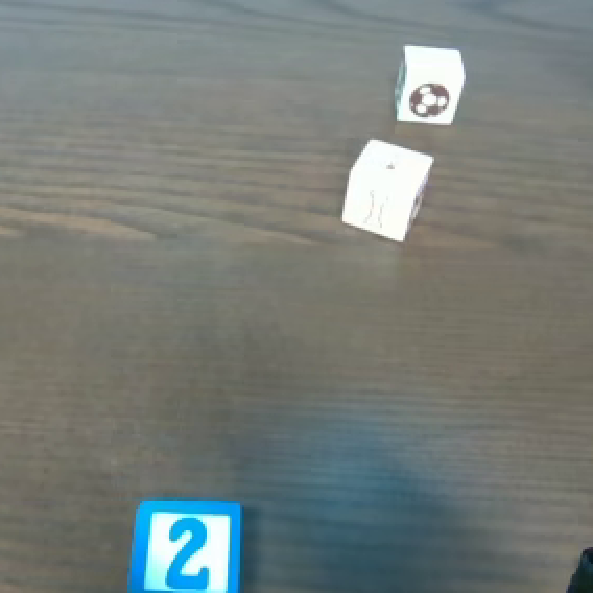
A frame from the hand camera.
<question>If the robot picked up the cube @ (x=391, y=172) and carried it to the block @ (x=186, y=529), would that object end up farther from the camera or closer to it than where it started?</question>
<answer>closer</answer>
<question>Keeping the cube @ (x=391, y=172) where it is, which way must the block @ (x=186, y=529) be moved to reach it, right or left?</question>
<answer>right</answer>
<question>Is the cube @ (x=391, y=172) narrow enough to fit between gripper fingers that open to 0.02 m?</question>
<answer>no</answer>
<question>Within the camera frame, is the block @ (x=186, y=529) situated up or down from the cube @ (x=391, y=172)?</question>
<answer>down</answer>
